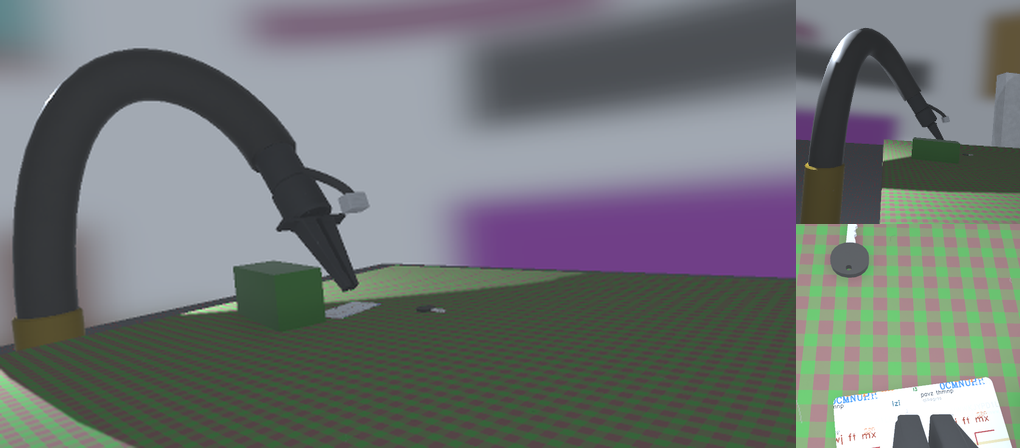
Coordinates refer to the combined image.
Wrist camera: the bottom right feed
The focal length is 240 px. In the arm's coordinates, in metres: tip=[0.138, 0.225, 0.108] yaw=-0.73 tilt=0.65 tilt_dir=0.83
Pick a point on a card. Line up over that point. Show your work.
Card: at (953, 398)
Going straight down, the gripper lands at: (911, 430)
Offset right in the picture: about 0.023 m
Offset up in the picture: about 0.015 m
Picture right, in the arm's axes = (cos(yaw), sin(yaw)) = (cos(-0.73), sin(-0.73)) = (0.745, -0.667)
Picture up, in the arm's axes = (-sin(yaw), cos(yaw)) = (0.667, 0.745)
Move = offset right * picture right + offset up * picture up = 0.023 * (0.745, -0.667) + 0.015 * (0.667, 0.745) = (0.027, -0.004) m
New position = tip + move = (0.138, 0.225) + (0.027, -0.004) = (0.165, 0.221) m
Length of the move = sqrt(0.027^2 + (-0.004)^2) = 0.027 m
Lined up already (within 0.02 m)? 0.027 >= 0.02, so no
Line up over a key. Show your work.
Key: at (849, 256)
Going straight down, the gripper lands at: (911, 430)
Offset right in the picture: about -0.032 m
Offset up in the picture: about 0.104 m
Picture right, in the arm's axes = (cos(yaw), sin(yaw)) = (cos(-0.73), sin(-0.73)) = (0.745, -0.667)
Picture up, in the arm's axes = (-sin(yaw), cos(yaw)) = (0.667, 0.745)
Move = offset right * picture right + offset up * picture up = -0.032 * (0.745, -0.667) + 0.104 * (0.667, 0.745) = (0.046, 0.099) m
New position = tip + move = (0.138, 0.225) + (0.046, 0.099) = (0.184, 0.324) m
Length of the move = sqrt(0.046^2 + 0.099^2) = 0.109 m
Lined up already (within 0.02 m)? 0.109 >= 0.02, so no
